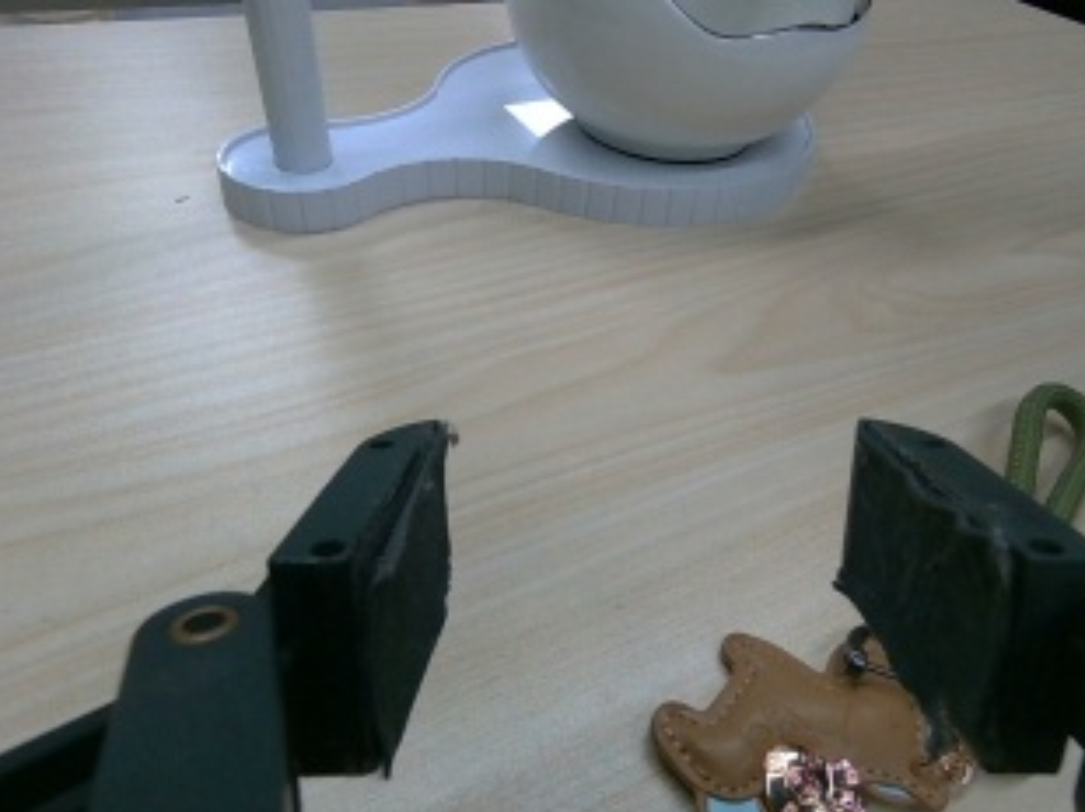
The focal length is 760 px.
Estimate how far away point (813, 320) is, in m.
0.25
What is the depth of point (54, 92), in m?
0.32
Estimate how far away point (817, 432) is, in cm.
20.7
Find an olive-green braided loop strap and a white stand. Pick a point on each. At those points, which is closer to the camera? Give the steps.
Olive-green braided loop strap: pixel (1055, 397), depth ≈ 21.1 cm
White stand: pixel (481, 141), depth ≈ 28.8 cm
Comparison: 21.1 < 28.8
Closer: olive-green braided loop strap
